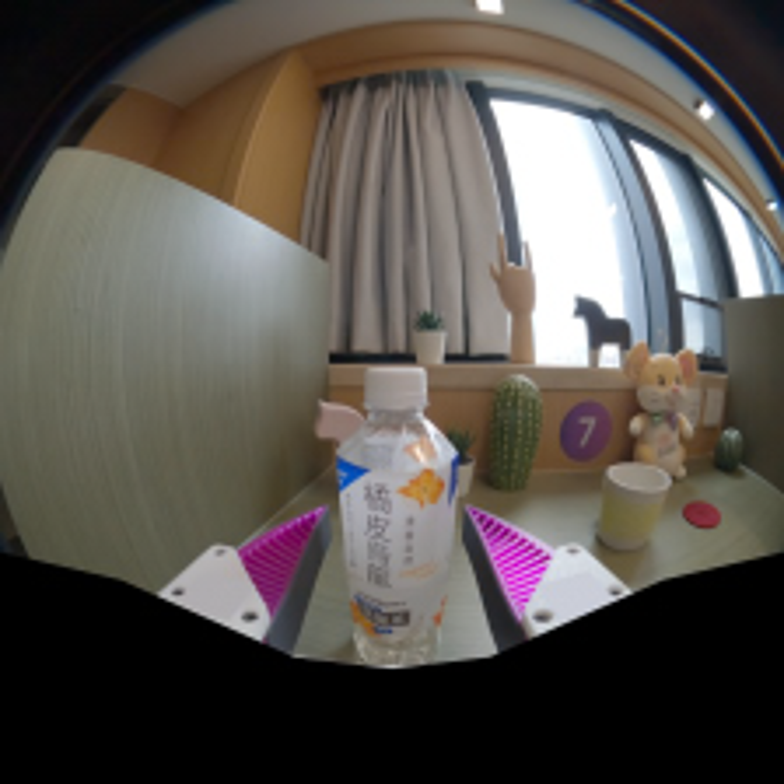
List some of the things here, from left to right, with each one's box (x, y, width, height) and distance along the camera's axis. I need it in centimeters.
gray curtain: [301, 70, 207, 284], 77.8 cm
clear plastic bottle: [336, 368, 122, 300], 13.2 cm
small potted plant: [413, 312, 31, 52], 54.7 cm
small potted plant: [448, 427, 28, 70], 45.9 cm
green cactus: [490, 374, 52, 116], 43.5 cm
wooden hand model: [490, 234, 46, 130], 57.3 cm
black horse figurine: [574, 298, 56, 70], 52.5 cm
white yellow cup: [598, 462, 74, 88], 23.4 cm

